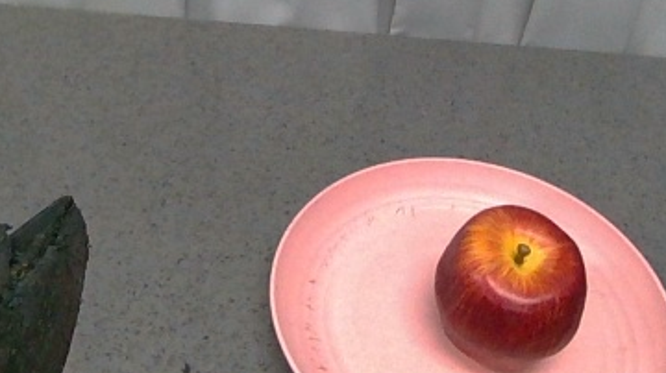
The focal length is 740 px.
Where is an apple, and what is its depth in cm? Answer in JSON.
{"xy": [509, 283], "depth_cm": 36.7}
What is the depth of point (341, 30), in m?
0.729
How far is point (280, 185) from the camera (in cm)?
52.9
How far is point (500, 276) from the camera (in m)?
0.369
